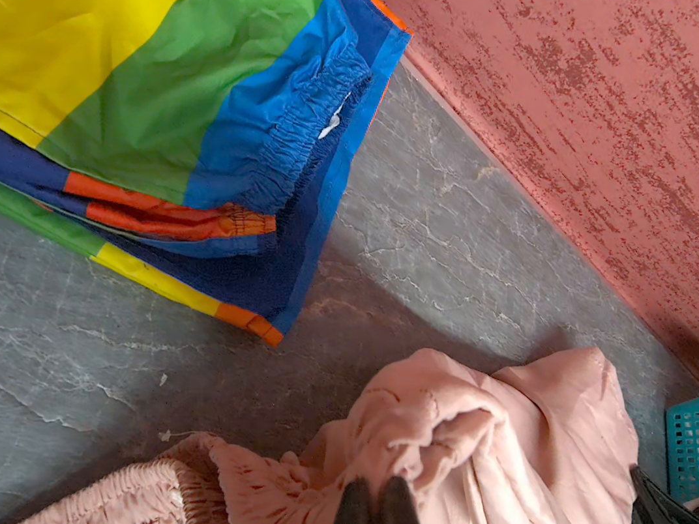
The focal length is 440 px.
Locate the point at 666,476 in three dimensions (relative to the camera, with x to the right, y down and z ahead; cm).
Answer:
(42.3, 26.6, 56.3)

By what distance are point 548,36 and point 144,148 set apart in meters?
0.38

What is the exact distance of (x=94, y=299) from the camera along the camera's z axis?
25.7cm

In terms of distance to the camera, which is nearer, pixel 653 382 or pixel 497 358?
pixel 497 358

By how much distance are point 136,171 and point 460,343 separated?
11.77 inches

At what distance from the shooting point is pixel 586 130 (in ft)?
1.56

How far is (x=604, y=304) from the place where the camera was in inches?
23.06

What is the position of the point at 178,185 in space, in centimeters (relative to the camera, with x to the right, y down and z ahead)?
(-9.2, -3.9, 24.3)

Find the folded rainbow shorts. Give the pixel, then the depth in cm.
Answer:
(92, 68), 24.9 cm

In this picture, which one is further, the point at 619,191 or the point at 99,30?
the point at 619,191

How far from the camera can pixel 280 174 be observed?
282 millimetres

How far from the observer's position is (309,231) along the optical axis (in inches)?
13.00

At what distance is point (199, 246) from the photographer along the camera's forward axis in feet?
0.87

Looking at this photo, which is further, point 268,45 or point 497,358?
point 497,358

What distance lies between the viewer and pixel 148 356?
10.42 inches

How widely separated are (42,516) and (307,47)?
28.8cm

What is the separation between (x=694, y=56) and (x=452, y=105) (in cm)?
23.9

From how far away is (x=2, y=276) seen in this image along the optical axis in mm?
237
